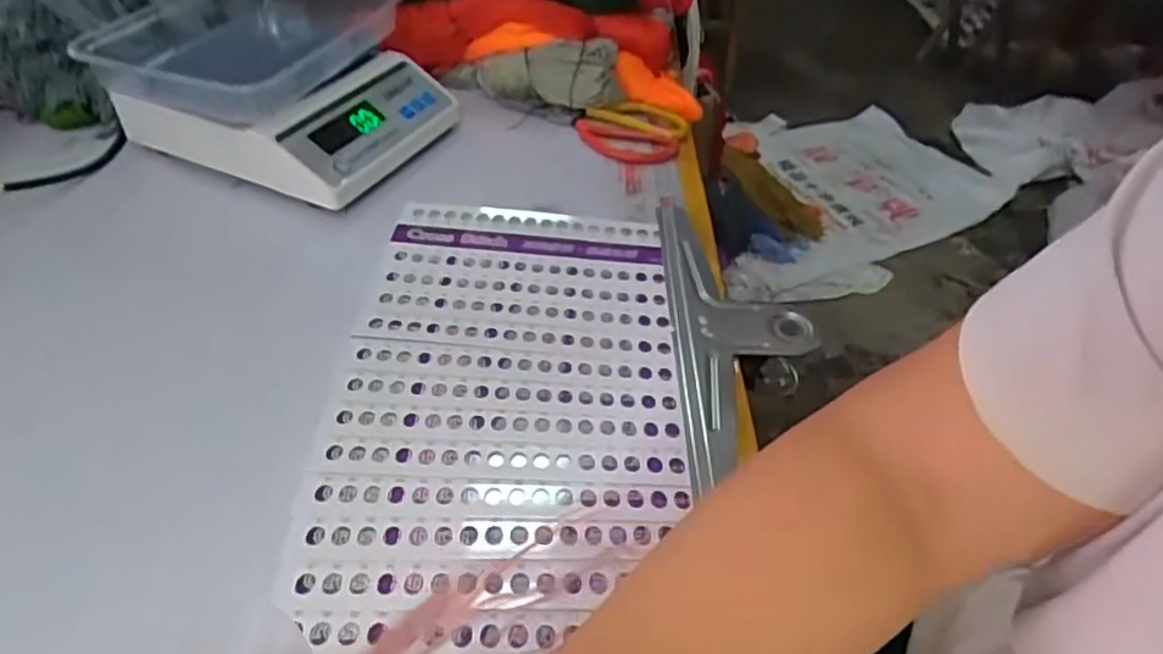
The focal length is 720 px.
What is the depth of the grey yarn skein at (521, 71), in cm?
74.9
